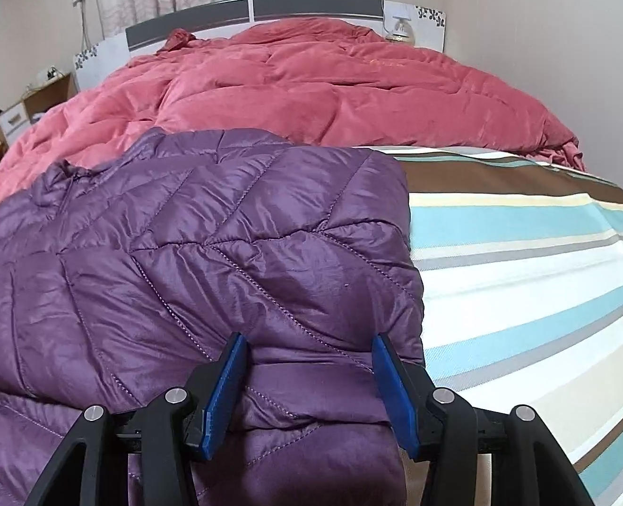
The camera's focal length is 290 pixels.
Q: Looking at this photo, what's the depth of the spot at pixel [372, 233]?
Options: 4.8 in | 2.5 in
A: 4.8 in
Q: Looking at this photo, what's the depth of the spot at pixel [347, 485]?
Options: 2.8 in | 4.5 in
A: 2.8 in
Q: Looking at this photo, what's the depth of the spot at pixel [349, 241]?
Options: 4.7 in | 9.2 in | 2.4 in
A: 4.7 in
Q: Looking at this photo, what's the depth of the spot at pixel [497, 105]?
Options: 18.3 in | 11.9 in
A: 18.3 in
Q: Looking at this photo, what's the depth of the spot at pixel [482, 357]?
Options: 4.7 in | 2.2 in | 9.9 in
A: 4.7 in
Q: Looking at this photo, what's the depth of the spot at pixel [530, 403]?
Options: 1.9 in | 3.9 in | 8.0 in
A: 3.9 in
